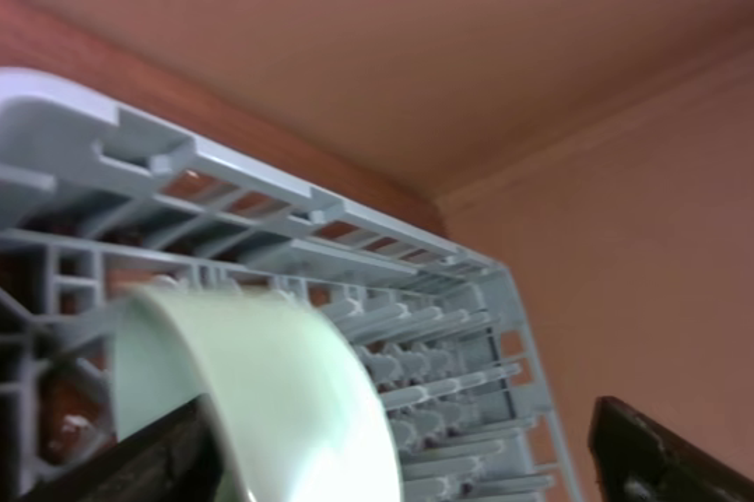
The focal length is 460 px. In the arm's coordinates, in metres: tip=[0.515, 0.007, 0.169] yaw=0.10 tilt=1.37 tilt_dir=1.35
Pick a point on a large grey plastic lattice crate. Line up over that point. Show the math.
Large grey plastic lattice crate: at (108, 197)
Where the gripper would land: (333, 435)
Error right in the image ≈ -0.044 m
Error up in the image ≈ 0.102 m
Image right, in the arm's axes = (cos(yaw), sin(yaw)) = (cos(0.10), sin(0.10)) = (0.995, 0.100)
Image up, in the arm's axes = (-sin(yaw), cos(yaw)) = (-0.100, 0.995)
Move = error right · image right + error up · image up = -0.044 · (0.995, 0.100) + 0.102 · (-0.100, 0.995) = (-0.054, 0.097) m
Goal = tip + move = (0.515, 0.007) + (-0.054, 0.097) = (0.461, 0.104) m
Length of the move = √((-0.054)² + 0.097²) = 0.111 m
Lined up to begin with (within 0.02 m)? 0.111 ≥ 0.02, so no
